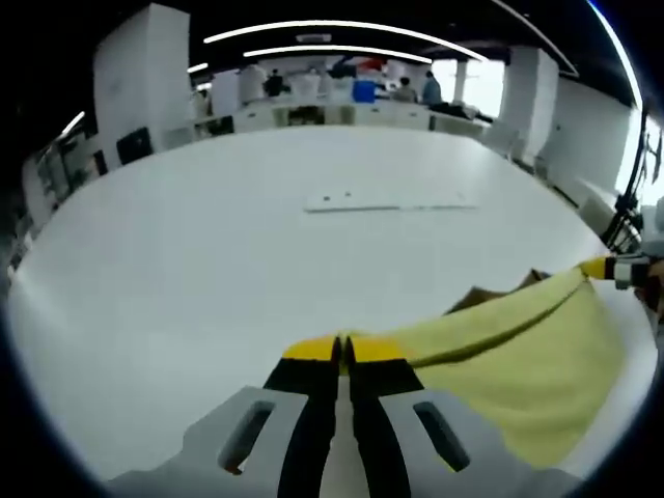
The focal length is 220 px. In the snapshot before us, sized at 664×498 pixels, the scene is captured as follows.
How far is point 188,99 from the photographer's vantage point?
1379mm

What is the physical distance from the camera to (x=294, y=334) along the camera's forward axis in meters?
0.153

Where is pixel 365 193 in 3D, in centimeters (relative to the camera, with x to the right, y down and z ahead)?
(3.8, -7.5, 32.2)

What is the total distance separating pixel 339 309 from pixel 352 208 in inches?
6.06

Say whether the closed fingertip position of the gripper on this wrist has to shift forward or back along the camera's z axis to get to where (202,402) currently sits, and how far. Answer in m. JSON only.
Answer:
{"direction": "back", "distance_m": 0.023}

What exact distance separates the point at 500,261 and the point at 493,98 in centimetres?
537.7

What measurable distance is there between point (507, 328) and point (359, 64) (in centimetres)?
631.3

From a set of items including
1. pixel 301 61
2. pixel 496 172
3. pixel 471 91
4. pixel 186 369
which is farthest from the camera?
pixel 301 61

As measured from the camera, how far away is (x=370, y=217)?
27.4 centimetres

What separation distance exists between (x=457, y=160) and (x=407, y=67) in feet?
19.285

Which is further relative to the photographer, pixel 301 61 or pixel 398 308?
pixel 301 61

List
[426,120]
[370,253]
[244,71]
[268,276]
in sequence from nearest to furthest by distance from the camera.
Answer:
1. [268,276]
2. [370,253]
3. [426,120]
4. [244,71]

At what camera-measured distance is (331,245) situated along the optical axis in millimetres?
231

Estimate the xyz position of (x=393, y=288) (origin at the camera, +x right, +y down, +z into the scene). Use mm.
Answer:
(47, 39, 188)

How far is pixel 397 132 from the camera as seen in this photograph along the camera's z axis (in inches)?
27.55

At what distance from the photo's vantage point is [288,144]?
534mm

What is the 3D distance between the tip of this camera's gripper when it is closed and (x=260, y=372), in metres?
0.065

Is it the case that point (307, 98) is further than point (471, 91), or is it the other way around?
point (471, 91)

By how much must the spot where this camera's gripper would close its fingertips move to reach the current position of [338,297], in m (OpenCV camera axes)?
(0.001, -0.006, 0.057)

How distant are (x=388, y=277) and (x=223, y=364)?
159 millimetres

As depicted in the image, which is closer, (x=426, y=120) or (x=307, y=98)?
(x=307, y=98)

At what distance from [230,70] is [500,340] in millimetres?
5992

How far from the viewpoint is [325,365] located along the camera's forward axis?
81mm

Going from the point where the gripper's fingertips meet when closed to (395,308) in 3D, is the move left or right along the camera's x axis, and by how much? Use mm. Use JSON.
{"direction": "right", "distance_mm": 48}

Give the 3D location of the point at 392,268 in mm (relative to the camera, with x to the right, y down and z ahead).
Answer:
(50, 23, 208)

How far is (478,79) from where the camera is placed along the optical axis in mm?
3289

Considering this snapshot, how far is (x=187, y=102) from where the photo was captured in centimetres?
139.4
